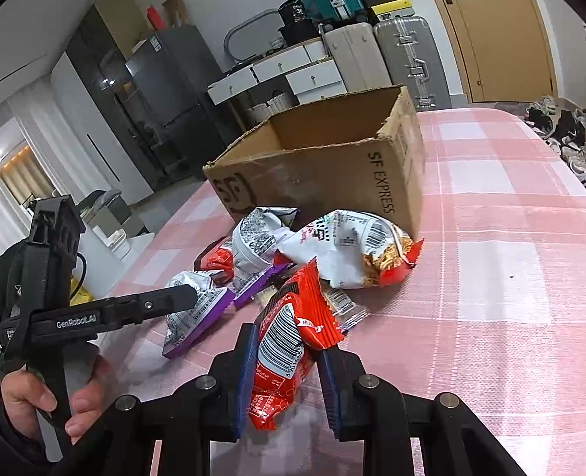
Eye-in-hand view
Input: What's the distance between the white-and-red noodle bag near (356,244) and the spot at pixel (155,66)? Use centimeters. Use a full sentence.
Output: Measured point to point, the white-and-red noodle bag near (356,244) and the spot at pixel (155,66) are 248.1cm apart.
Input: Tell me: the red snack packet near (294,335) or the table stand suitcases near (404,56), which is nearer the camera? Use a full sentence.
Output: The red snack packet near (294,335) and the table stand suitcases near (404,56) differ in depth, and the closer of them is the red snack packet.
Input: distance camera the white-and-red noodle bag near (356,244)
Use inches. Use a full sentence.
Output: The white-and-red noodle bag near (356,244) appears at a camera distance of 6.6in.
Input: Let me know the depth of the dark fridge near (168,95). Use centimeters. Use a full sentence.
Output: The range from the camera to the dark fridge near (168,95) is 192.7cm.
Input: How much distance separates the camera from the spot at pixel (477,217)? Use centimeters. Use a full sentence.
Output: In camera coordinates, the spot at pixel (477,217) has a depth of 20.4cm.
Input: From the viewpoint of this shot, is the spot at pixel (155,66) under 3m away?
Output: yep
